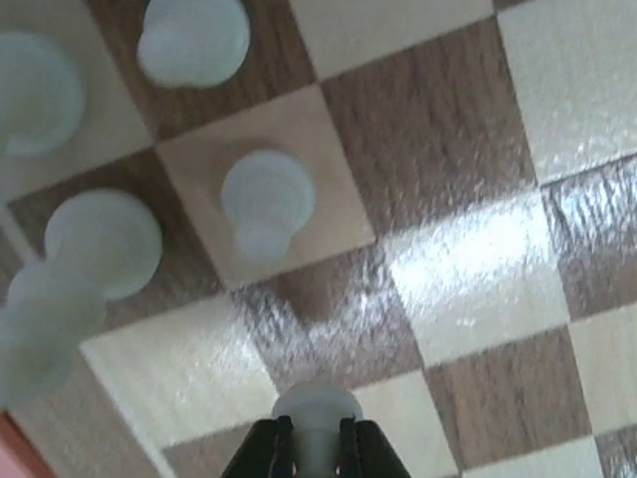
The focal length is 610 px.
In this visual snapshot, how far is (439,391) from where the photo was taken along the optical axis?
0.126m

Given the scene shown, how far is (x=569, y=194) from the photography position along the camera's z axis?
10.8 centimetres

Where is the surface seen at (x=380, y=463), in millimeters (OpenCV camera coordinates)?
(8, 28, 75)

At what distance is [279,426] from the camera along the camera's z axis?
8.7 cm

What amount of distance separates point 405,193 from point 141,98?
0.048 meters

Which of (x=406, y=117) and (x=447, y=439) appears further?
(x=447, y=439)

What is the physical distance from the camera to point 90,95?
3.90 inches

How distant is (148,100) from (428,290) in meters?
0.061

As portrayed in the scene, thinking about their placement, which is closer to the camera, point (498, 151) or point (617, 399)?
point (498, 151)

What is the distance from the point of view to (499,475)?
136mm

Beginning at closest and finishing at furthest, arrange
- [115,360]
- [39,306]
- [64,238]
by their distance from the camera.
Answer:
[39,306], [64,238], [115,360]

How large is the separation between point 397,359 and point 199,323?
40 millimetres

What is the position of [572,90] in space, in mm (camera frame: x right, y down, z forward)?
(42, -24, 100)

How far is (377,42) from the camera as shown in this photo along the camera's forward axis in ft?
0.317

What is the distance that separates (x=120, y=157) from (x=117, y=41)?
1.9cm

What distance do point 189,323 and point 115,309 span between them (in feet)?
0.047

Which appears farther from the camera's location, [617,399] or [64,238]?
[617,399]

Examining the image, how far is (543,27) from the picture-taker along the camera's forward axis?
0.314ft

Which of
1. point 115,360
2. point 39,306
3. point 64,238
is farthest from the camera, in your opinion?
point 115,360

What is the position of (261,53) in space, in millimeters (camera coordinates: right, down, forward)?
(-9, -30, 97)

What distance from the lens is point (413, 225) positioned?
0.360 feet

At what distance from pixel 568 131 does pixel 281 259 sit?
0.180ft

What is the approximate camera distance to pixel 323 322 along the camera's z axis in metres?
0.118
